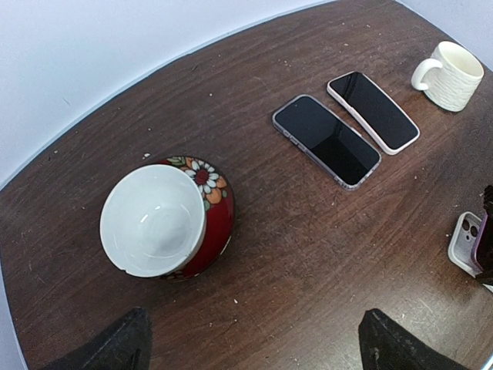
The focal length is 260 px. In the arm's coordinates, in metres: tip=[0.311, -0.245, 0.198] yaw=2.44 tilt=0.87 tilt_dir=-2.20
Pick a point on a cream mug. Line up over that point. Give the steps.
Cream mug: at (449, 77)
Spot straight below the gripper: (270, 315)
Error right in the picture ≈ 0.294 m
Error up in the picture ≈ 0.302 m
Picture right, in the arm's axes = (cos(yaw), sin(yaw)) = (cos(2.44), sin(2.44)) = (-0.764, 0.645)
Picture up, in the arm's axes = (-sin(yaw), cos(yaw)) = (-0.645, -0.764)
Move = error right × picture right + error up × picture up = 0.294 × (-0.764, 0.645) + 0.302 × (-0.645, -0.764) = (-0.419, -0.041) m
Target = tip + move = (0.311, -0.245) + (-0.419, -0.041) = (-0.108, -0.286) m
Distance to move = √((-0.419)² + (-0.041)²) = 0.421 m
Lined up already (within 0.02 m)? 0.421 ≥ 0.02, so no
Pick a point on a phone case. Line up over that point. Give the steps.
Phone case: at (353, 112)
Spot straight below the gripper: (270, 315)
Error right in the picture ≈ 0.126 m
Error up in the picture ≈ 0.262 m
Picture right, in the arm's axes = (cos(yaw), sin(yaw)) = (cos(2.44), sin(2.44)) = (-0.764, 0.645)
Picture up, in the arm's axes = (-sin(yaw), cos(yaw)) = (-0.645, -0.764)
Move = error right × picture right + error up × picture up = 0.126 × (-0.764, 0.645) + 0.262 × (-0.645, -0.764) = (-0.265, -0.119) m
Target = tip + move = (0.311, -0.245) + (-0.265, -0.119) = (0.046, -0.364) m
Distance to move = √((-0.265)² + (-0.119)²) = 0.290 m
Lined up already (within 0.02 m)? 0.290 ≥ 0.02, so no
